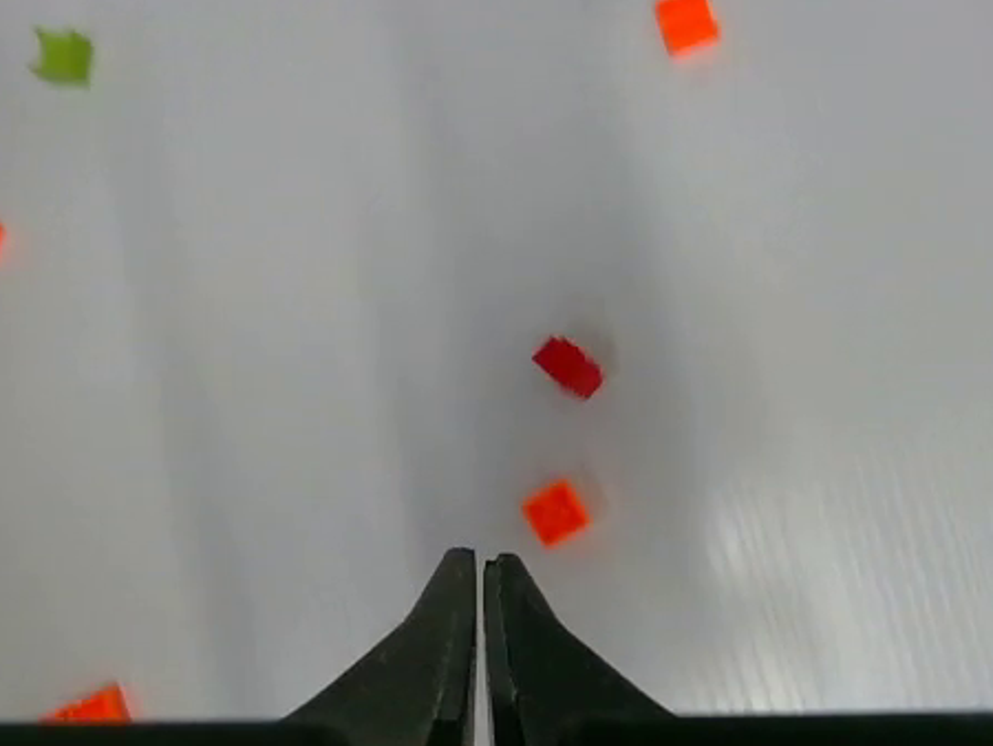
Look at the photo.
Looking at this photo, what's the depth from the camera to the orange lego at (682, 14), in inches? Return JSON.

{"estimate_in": 10.8}

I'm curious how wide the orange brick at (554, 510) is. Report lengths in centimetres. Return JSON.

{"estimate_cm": 1.7}

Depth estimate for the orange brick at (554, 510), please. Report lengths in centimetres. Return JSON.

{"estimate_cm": 26.3}

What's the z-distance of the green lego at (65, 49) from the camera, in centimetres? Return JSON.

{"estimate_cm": 31.4}

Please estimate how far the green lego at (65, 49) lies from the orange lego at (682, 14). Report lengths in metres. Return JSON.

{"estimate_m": 0.220}

